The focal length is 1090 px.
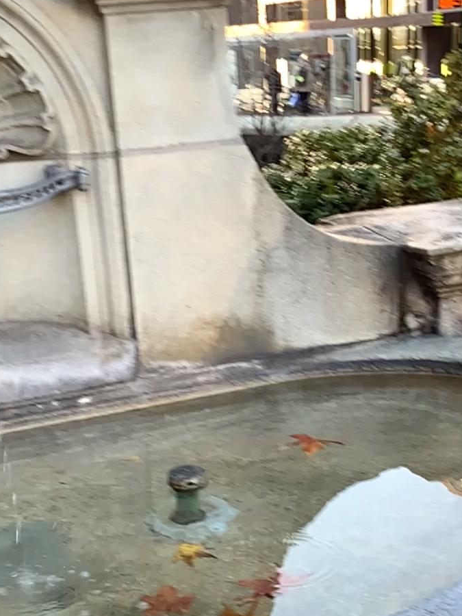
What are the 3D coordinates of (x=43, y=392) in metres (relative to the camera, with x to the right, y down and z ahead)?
(-0.45, 0.20, 2.61)

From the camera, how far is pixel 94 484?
8.56ft

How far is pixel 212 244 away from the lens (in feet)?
8.90

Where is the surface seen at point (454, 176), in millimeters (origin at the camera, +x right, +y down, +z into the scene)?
(826, -482, 4113)

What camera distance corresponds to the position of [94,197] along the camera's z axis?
8.62 feet

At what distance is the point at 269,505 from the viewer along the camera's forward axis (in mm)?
2405

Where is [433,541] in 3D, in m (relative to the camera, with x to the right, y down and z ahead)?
(0.34, 0.39, 1.82)

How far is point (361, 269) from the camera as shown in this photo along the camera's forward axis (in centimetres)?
287

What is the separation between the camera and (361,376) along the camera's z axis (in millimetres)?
2868

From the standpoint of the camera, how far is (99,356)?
2683 millimetres

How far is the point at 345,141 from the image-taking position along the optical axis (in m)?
4.61

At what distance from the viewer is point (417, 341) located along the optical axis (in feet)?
9.40
